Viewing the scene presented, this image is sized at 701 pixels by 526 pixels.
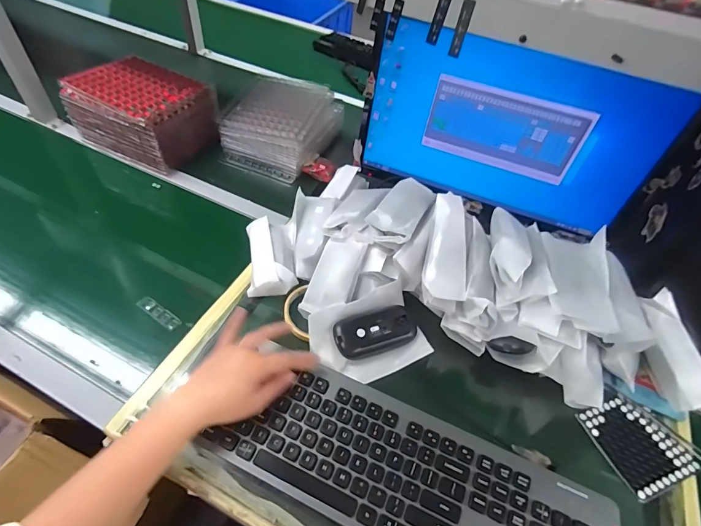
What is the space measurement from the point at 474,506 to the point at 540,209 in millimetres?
552

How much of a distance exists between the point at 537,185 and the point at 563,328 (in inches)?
14.25

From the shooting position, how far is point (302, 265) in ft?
1.788

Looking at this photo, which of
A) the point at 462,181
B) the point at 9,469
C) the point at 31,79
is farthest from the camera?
the point at 31,79

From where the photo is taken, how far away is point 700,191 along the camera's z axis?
0.524 metres

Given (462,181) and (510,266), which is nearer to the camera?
(510,266)

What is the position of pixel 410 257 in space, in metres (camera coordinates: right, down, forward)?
(0.077, -0.006, 0.506)

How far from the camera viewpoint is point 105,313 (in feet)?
5.167

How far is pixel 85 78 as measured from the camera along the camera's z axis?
82.8 cm

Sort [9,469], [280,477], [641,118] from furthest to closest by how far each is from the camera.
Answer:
[641,118], [9,469], [280,477]

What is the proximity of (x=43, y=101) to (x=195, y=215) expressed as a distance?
0.889m

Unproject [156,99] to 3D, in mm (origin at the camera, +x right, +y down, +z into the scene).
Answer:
(-416, -349, 818)

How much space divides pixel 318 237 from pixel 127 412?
320 mm

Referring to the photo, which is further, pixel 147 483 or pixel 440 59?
pixel 440 59

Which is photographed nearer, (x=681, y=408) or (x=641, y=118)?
(x=681, y=408)

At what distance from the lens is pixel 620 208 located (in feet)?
2.195

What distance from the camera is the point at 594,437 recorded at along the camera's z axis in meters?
0.450

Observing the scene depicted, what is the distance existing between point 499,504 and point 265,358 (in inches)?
10.84

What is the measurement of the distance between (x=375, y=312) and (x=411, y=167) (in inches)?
15.23

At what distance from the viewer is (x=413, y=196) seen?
54.1cm

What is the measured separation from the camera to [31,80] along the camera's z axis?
0.878m

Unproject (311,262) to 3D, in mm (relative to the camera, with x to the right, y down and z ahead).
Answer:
(-56, -1, 546)

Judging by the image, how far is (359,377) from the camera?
46.7cm
